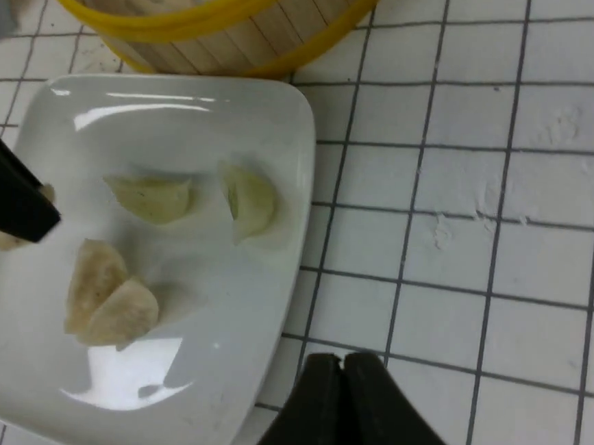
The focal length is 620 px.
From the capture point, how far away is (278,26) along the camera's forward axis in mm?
366

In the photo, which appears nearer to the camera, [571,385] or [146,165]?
[571,385]

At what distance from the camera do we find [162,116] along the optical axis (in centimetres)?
42.4

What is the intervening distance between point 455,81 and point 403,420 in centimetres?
30.5

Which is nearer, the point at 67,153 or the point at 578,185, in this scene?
the point at 578,185

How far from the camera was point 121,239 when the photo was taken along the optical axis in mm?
408

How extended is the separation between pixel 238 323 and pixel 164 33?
173 mm

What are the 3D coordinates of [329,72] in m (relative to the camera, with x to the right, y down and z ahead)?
(0.021, -0.095, 0.397)

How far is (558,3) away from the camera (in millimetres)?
352

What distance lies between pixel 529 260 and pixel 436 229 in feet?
0.168

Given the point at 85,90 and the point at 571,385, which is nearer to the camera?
the point at 571,385

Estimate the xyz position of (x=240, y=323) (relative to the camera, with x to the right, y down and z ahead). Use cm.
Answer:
(-3.2, 5.8, 35.5)

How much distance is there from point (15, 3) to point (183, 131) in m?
0.254

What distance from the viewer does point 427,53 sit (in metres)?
0.374

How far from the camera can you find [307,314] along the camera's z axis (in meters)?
0.349

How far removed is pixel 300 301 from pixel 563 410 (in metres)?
0.147

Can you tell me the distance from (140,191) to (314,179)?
106 mm

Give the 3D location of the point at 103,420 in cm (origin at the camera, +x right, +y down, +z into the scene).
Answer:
(-11.4, 11.7, 36.9)

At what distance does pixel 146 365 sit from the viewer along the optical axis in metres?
0.372

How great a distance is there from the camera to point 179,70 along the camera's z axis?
40.8 centimetres

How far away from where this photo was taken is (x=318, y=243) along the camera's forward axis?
36.1cm
